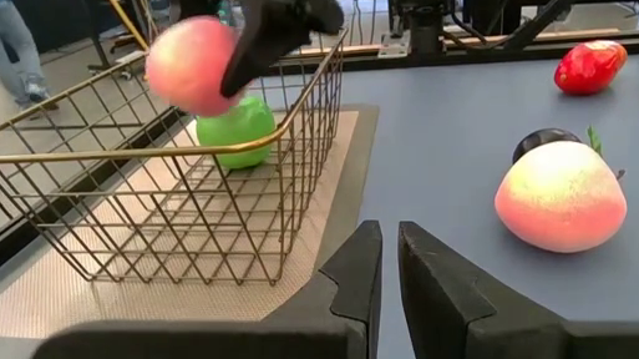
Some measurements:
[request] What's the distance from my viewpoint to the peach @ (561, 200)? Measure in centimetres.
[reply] ~26.2 cm
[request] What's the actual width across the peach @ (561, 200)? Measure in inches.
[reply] ~3.0 in
